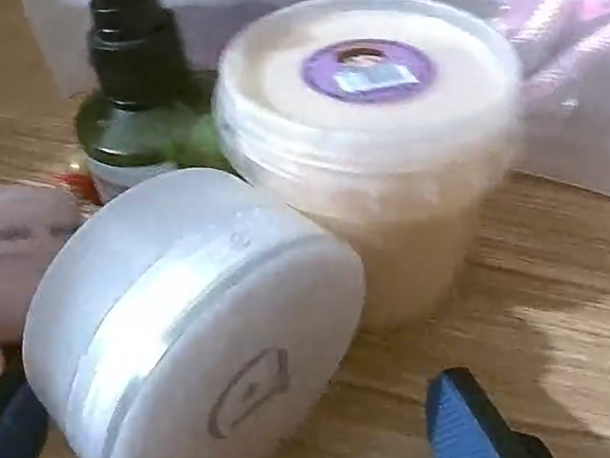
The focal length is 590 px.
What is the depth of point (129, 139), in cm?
13.4
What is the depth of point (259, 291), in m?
0.089
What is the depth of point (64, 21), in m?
0.219
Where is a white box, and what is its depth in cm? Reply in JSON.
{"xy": [193, 338], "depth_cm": 8.3}
